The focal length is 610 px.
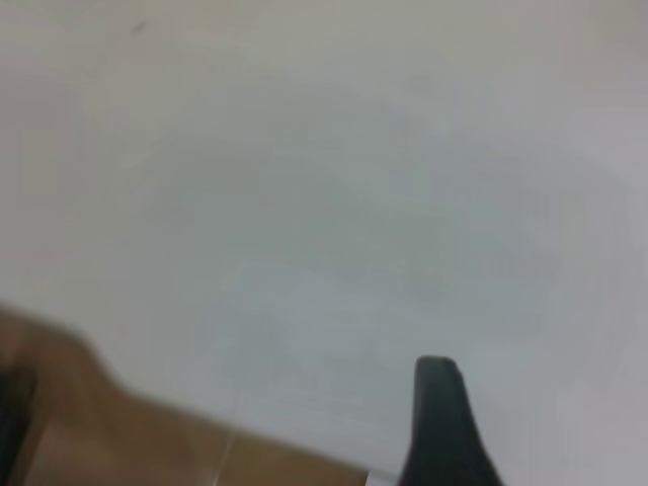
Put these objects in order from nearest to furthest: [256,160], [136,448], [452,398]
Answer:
[452,398], [136,448], [256,160]

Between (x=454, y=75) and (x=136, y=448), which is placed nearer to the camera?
(x=136, y=448)

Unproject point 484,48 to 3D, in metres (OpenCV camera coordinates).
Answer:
(0.142, -0.172, 0.532)

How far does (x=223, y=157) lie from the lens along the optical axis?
18.92 inches

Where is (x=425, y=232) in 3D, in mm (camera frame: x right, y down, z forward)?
(81, -12, 464)

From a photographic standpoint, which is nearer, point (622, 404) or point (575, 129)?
point (622, 404)

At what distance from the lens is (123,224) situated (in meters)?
0.454

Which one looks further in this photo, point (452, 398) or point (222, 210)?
point (222, 210)

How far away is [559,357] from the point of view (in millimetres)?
432

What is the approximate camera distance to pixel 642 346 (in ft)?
1.435

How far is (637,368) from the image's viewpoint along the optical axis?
431 millimetres

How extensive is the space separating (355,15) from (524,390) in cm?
34.0

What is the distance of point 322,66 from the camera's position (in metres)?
0.519

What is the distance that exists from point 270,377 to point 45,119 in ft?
0.886

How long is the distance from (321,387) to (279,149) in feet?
0.619

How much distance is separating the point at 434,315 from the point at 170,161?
0.231 metres

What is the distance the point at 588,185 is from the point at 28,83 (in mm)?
451

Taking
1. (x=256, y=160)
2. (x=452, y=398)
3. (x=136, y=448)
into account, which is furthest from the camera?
(x=256, y=160)

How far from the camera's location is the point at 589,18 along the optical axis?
0.550 meters

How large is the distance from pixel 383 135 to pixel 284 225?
11.3 cm

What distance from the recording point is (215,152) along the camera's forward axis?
48.2 centimetres

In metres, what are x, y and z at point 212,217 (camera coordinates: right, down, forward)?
(-0.079, -0.023, 0.460)

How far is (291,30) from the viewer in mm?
532
